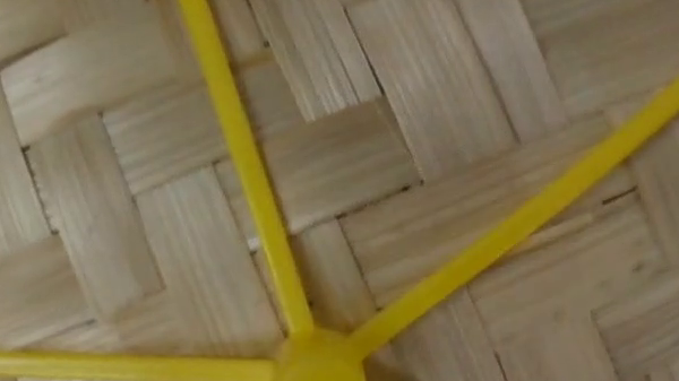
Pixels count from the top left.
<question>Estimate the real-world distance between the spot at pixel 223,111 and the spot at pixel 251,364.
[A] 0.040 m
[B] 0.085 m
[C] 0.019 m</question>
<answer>A</answer>
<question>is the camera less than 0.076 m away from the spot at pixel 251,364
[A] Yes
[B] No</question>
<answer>B</answer>
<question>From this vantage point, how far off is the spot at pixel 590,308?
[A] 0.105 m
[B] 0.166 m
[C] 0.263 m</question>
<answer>B</answer>
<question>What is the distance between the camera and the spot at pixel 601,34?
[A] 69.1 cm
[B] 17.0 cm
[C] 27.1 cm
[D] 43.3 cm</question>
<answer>B</answer>
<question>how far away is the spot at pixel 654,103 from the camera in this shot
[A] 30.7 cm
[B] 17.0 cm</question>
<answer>B</answer>
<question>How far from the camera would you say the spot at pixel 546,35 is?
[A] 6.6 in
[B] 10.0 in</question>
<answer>A</answer>
